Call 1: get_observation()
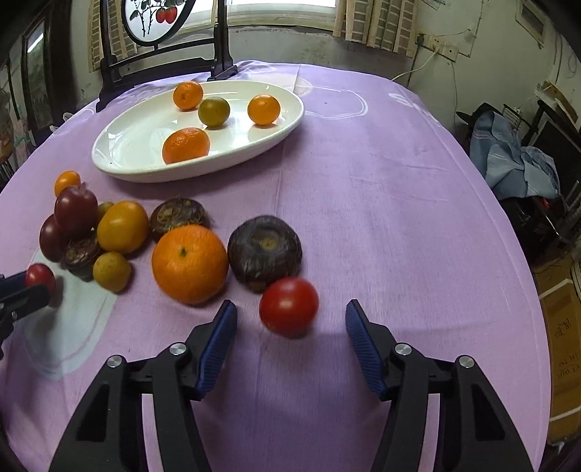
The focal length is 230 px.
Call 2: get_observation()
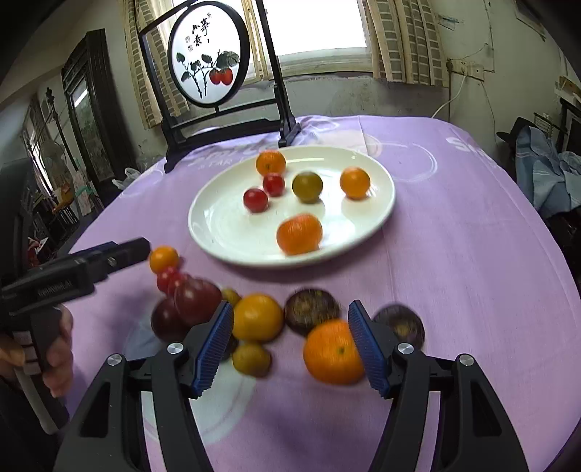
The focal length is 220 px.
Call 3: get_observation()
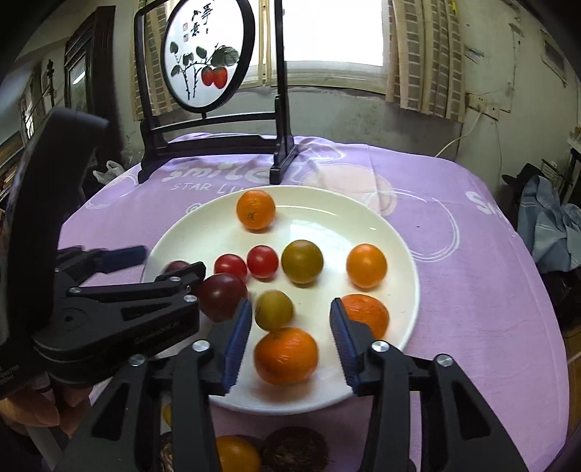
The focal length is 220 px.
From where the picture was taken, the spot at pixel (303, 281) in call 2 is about 20.2 cm away.
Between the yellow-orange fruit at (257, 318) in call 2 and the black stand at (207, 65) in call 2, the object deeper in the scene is the black stand.
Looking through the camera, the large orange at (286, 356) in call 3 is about 12.3 cm away.
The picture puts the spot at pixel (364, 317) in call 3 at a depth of 14.0 cm.
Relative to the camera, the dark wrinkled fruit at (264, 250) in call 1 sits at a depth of 12.4 cm.
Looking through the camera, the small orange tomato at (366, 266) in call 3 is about 18.3 cm away.
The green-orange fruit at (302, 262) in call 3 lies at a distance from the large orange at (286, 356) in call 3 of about 8.4 cm.
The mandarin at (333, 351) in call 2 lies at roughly 12.1 cm from the camera.
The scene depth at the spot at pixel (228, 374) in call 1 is 9.8 cm.
